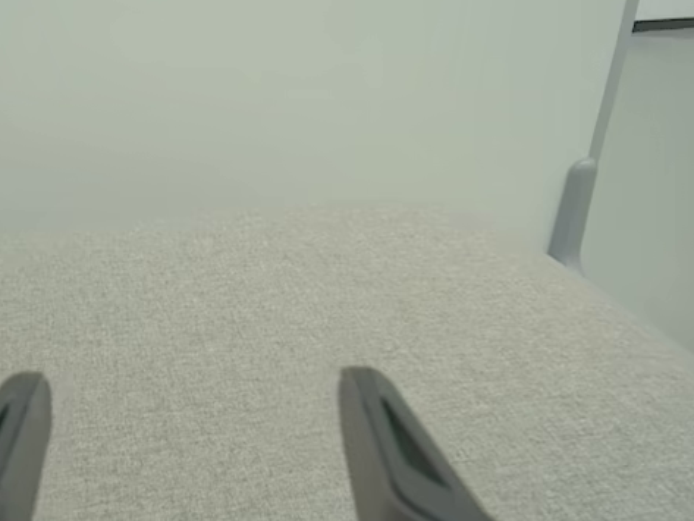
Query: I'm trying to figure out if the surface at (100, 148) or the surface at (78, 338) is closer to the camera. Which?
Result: Going with the surface at (78, 338).
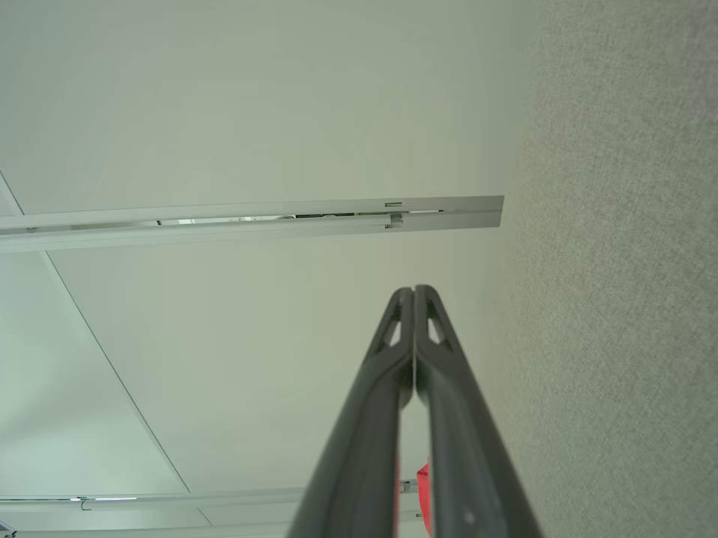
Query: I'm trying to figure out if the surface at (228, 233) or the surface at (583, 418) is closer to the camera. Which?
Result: Going with the surface at (583, 418).
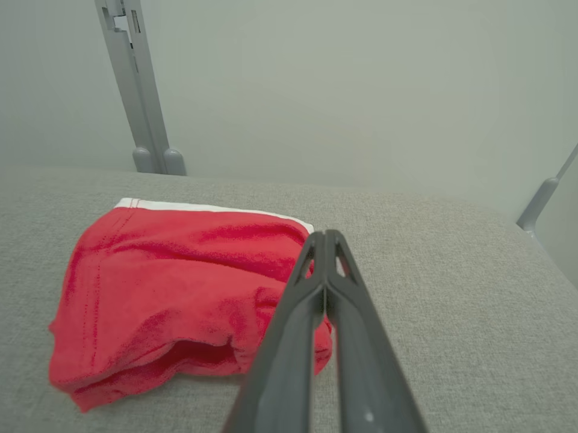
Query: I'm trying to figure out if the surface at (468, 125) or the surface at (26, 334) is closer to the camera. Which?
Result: Going with the surface at (26, 334).
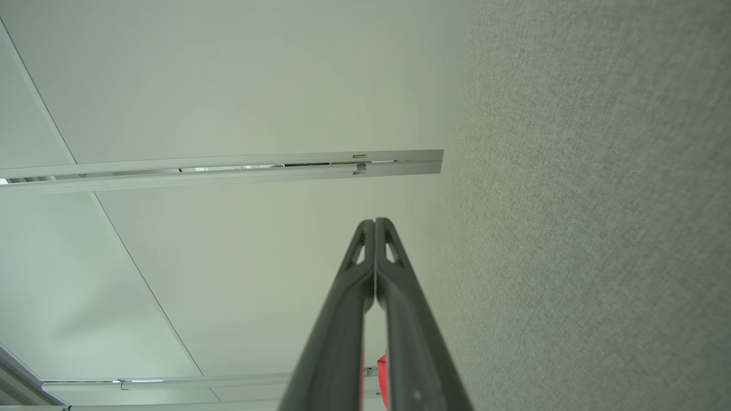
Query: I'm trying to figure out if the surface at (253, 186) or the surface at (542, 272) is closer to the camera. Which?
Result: Going with the surface at (542, 272).
